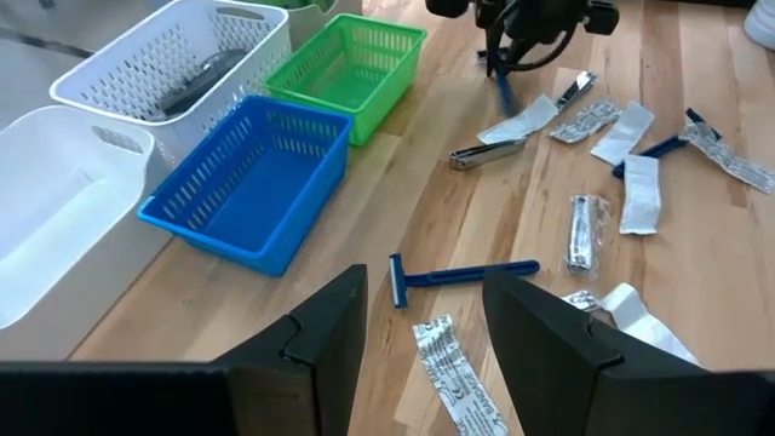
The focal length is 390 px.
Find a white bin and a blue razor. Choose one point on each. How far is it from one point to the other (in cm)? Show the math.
White bin: at (85, 167), depth ~ 37.0 cm
Blue razor: at (469, 274), depth ~ 30.1 cm
Offset in the image plane ~ 36.3 cm
Depth offset = 37.0 - 30.1 = 6.9 cm
Straight-line distance = sqrt(offset in the image plane**2 + depth offset**2) = sqrt(36.3**2 + 6.9**2) = 36.9 cm
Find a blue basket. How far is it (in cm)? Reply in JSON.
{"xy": [240, 199], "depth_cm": 36.0}
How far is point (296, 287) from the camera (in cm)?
30.7
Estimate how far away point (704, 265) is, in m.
0.298
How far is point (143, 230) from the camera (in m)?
0.307
